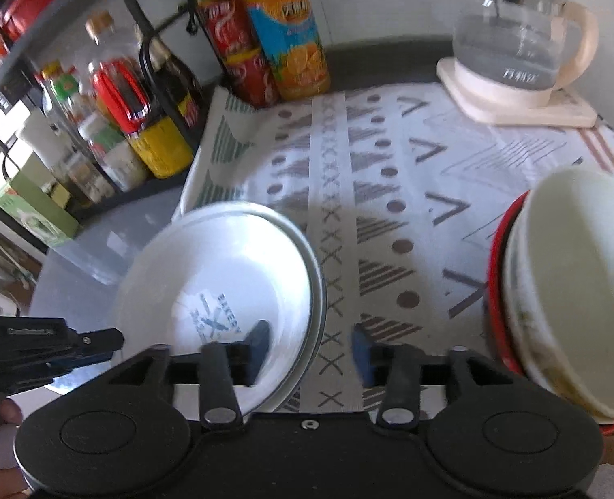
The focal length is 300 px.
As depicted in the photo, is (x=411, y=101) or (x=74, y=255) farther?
(x=74, y=255)

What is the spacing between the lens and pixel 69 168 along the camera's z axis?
0.345 meters

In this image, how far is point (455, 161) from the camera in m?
0.274

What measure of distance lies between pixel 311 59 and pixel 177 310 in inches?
13.45

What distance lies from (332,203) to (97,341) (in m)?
0.232

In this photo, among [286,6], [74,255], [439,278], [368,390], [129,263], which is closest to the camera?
[368,390]

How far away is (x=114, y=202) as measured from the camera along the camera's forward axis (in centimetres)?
39.8

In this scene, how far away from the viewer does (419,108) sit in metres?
0.326

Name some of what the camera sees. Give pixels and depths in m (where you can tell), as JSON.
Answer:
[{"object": "red-rimmed dish", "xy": [499, 272], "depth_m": 0.137}, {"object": "glass kettle", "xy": [516, 49]}, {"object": "cream bowl", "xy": [576, 279]}, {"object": "orange juice bottle", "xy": [292, 45], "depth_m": 0.319}, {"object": "cloth", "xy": [382, 191], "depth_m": 0.278}]

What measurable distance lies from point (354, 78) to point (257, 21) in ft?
0.540

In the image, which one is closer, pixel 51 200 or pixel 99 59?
pixel 99 59

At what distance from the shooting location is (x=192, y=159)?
0.346 meters

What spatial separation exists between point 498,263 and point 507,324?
1.32 inches

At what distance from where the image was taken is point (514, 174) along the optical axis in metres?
0.248

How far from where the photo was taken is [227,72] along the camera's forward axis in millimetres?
377

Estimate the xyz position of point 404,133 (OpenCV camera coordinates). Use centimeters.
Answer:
(10.9, -13.1, 31.1)

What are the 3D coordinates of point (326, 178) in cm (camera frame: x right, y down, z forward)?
(1.9, -7.2, 30.5)

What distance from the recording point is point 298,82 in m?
0.367
